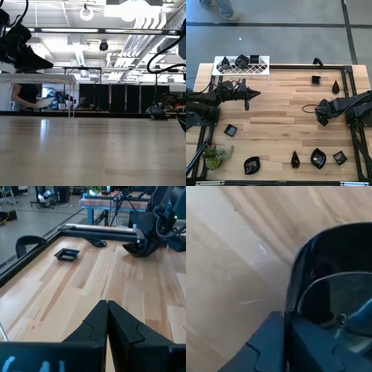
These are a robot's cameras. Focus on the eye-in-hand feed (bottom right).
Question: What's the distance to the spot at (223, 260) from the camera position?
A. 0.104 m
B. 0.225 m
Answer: A. 0.104 m

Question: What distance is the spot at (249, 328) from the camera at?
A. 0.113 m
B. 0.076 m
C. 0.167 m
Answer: A. 0.113 m

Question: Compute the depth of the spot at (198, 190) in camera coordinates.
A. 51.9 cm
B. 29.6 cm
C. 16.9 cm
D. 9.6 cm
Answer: D. 9.6 cm

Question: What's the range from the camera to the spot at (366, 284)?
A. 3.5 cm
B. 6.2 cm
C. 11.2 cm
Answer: C. 11.2 cm

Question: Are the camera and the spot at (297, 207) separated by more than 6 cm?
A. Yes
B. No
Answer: A. Yes

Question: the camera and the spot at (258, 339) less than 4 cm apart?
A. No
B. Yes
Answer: A. No

